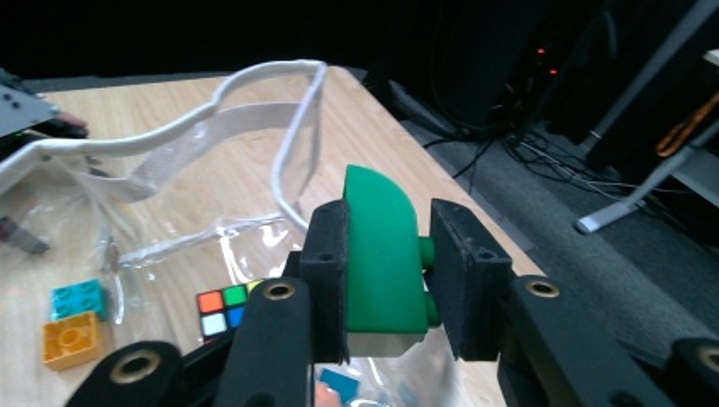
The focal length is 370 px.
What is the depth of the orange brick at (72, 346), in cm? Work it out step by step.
Real span ≈ 3.6 cm
Edge pixels: (65, 319), (77, 365)
Apparent span = √((77 - 65)² + (365 - 319)²) = 48 px
Depth = focal length · real span / apparent span = 370 · 3.6 / 48 = 27.8 cm
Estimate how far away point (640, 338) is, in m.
1.226
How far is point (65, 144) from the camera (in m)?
0.165
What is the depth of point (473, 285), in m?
0.074
